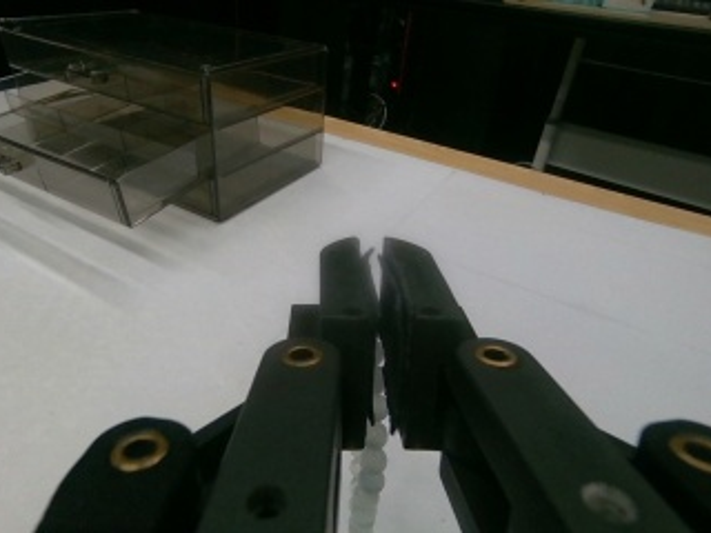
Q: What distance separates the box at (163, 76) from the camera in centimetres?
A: 30.4
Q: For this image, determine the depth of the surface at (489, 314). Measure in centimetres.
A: 28.6
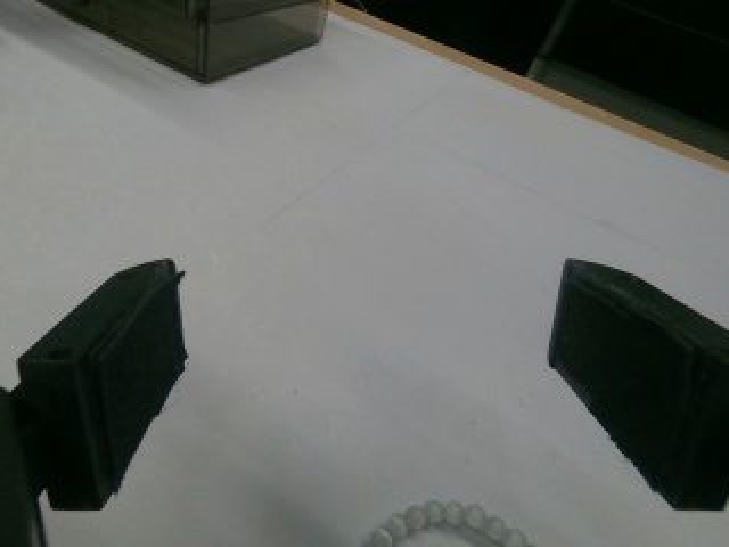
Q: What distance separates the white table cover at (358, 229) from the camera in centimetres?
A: 22.8
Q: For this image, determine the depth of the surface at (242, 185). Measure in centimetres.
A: 22.8
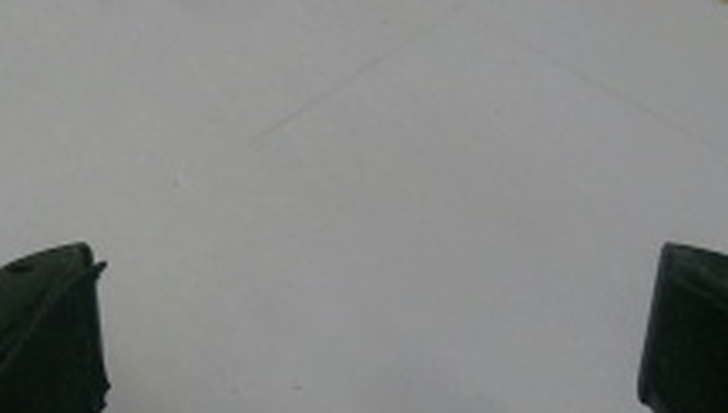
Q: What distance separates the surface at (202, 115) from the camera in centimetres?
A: 21.1
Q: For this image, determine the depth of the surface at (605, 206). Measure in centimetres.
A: 23.7
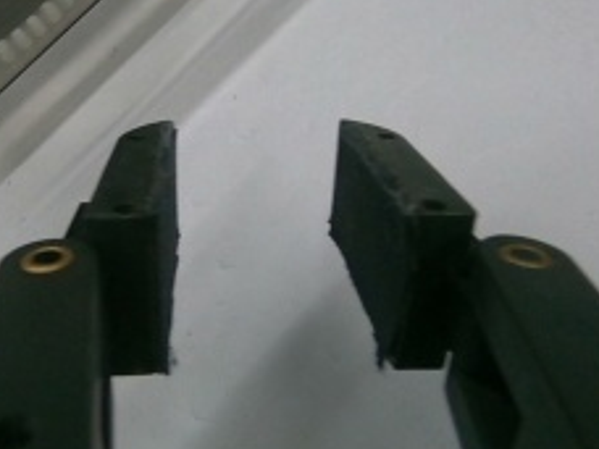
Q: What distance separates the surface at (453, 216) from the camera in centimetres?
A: 8.2
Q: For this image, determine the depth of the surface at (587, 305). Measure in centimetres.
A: 7.2
